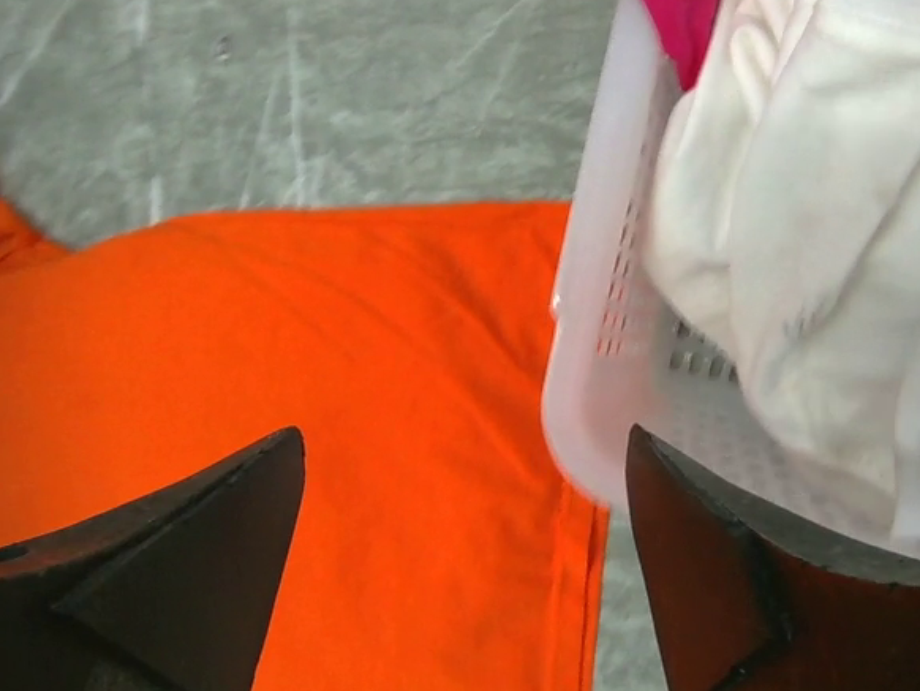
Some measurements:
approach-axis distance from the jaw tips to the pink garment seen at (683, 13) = 14.4 cm
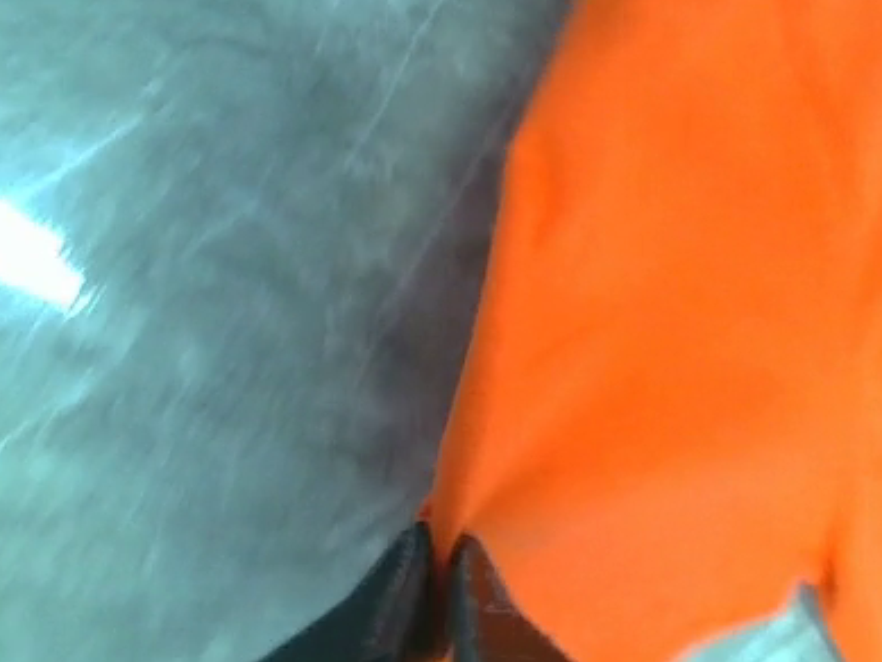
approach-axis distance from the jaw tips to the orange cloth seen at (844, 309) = 9.4 cm
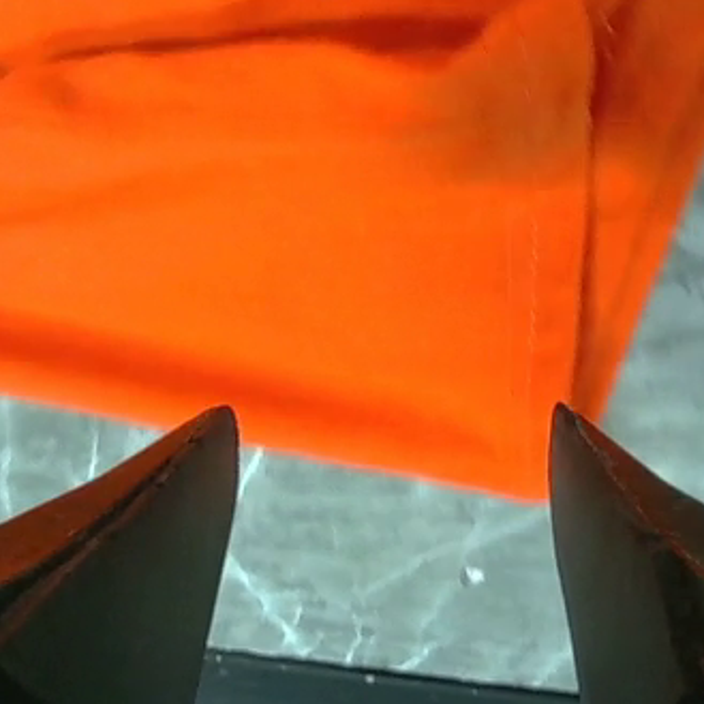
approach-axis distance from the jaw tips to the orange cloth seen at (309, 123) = 5.9 cm
